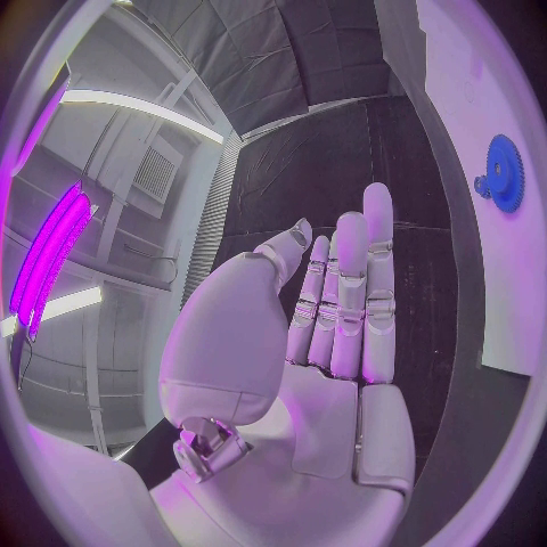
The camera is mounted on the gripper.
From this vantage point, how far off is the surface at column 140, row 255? The camera is 129.6 cm from the surface at column 140, row 255.
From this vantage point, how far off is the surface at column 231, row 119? The camera is 98.5 cm from the surface at column 231, row 119.
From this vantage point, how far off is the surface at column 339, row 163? The camera is 71.4 cm from the surface at column 339, row 163.
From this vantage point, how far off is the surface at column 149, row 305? The camera is 136.8 cm from the surface at column 149, row 305.
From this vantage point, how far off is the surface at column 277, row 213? The camera is 84.8 cm from the surface at column 277, row 213.
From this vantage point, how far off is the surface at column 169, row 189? The camera is 145.8 cm from the surface at column 169, row 189.
